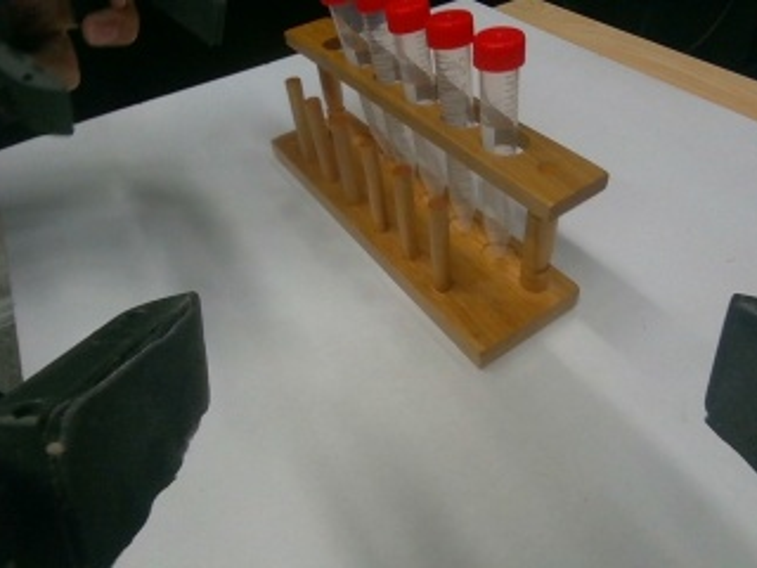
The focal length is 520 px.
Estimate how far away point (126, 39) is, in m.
0.253
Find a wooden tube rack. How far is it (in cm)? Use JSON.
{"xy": [490, 292], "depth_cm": 26.7}
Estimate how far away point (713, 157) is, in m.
0.355
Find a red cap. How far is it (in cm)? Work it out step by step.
Location: (500, 41)
Edges: (474, 48), (523, 48)
Span in the image = 523 − 474 = 49 px
Real span ≈ 1.9 cm
Distance = focal length × real span / span in the image = 520 × 1.9 / 49 = 20.2 cm
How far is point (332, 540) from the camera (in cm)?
20.4
